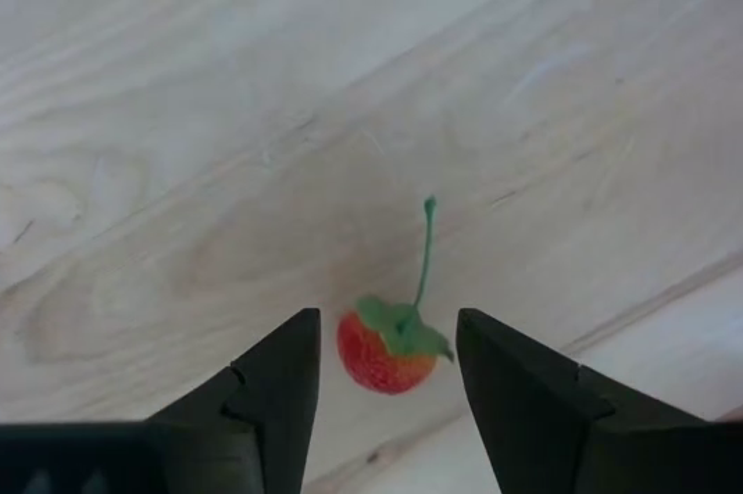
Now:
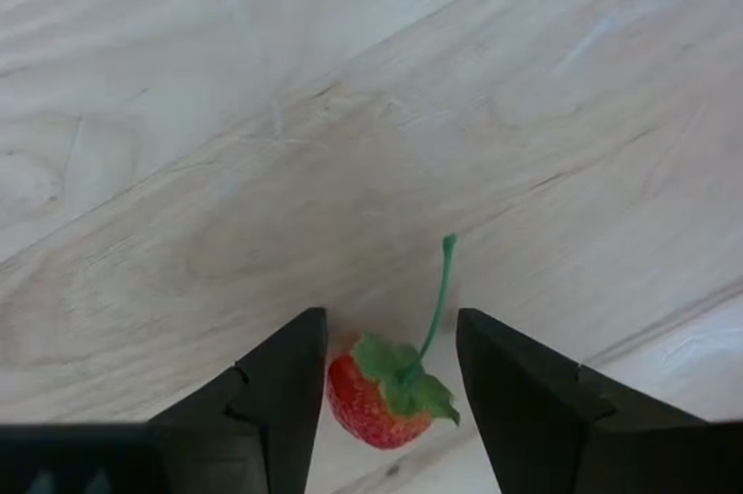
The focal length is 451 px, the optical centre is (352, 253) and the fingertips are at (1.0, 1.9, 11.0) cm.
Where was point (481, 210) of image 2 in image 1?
[447, 222]
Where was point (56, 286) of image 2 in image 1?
[79, 293]
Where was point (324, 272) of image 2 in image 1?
[312, 277]
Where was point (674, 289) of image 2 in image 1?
[626, 289]
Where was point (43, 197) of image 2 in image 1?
[70, 217]
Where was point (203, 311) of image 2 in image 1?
[205, 313]
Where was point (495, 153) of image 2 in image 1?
[456, 174]
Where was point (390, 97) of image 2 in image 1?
[362, 130]
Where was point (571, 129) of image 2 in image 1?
[521, 153]
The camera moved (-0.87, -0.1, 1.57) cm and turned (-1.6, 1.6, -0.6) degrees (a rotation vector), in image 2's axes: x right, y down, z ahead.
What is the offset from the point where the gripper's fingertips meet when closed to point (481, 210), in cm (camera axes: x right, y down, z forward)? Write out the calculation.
Same point in image 1: (447, 222)
Lens distortion: small
Corrected for the turn = (447, 222) rotated by (1.6, -1.6, 0.6) degrees = (435, 210)
Parallax in x = 435 - 481 = -46 px
Pixels from centre = 435 - 352 = 83 px
Depth = (focal length · move right - pixels from centre · move ahead) / parallax = (451 · (-0.87) - 83 · 1.57) / (-46) = (-392.37 - 130.31) / (-46) = -522.68 / (-46) = 11.4 cm
Right of the camera = (x - centre x) · depth / focal length = (481 - 352) · 11.4 / 451 = 3.3 cm
Down from the camera = (y - centre y) · depth / focal length = (210 - 253) · 11.4 / 451 = -1.1 cm
From the fingertips = (right, down, depth) - fingertips = (3.3, -1.1, 11.4) - (1.0, 1.9, 11.0) = (2.3, -3.0, 0.4) cm
Is that point where the fingertips would close? no
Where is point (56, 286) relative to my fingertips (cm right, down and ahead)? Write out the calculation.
Same point in image 1: (79, 293)
Lens distortion: small
Corrected for the turn = (79, 293) rotated by (1.6, -1.6, 0.6) degrees = (62, 278)
Parallax in y = 278 - 286 = -8 px, too small to triangulate
Depth ≈ 10.5 cm
Right of the camera = (x - centre x) · depth / focal length = (56 - 352) · 10.5 / 451 = -6.9 cm
Down from the camera = (y - centre y) · depth / focal length = (286 - 253) · 10.5 / 451 = 0.8 cm
From the fingertips = (right, down, depth) - fingertips = (-6.9, 0.8, 10.5) - (1.0, 1.9, 11.0) = (-7.9, -1.1, -0.5) cm
Is that point where the fingertips would close? no
